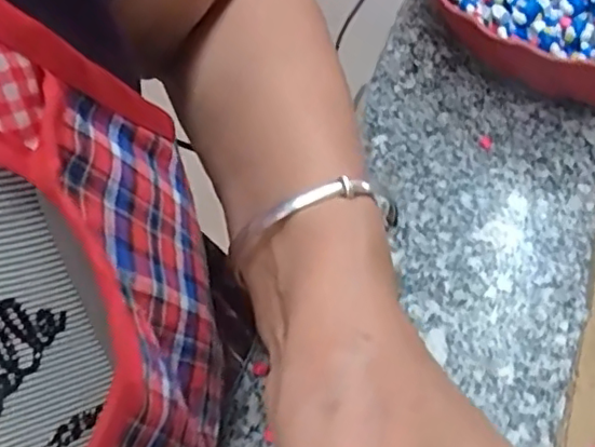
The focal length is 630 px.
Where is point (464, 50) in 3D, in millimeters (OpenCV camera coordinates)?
(101, -103, 370)

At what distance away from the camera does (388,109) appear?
0.359m

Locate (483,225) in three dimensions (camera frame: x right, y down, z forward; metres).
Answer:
(0.093, 0.001, 0.300)

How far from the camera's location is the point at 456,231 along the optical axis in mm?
301

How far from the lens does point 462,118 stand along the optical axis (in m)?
0.345

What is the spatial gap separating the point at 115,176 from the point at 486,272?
0.558ft

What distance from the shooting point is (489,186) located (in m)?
0.313

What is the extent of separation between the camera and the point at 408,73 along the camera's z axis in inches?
14.70

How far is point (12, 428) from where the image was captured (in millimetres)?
175

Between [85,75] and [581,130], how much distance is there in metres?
0.251

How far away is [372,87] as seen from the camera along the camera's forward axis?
1.227 feet

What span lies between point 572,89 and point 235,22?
168 millimetres

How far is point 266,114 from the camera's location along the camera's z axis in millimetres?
260

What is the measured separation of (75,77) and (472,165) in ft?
0.676

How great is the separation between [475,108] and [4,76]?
0.250m

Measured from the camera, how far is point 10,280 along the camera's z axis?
6.73 inches

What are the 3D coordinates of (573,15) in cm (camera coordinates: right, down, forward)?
(15.0, -11.3, 32.7)
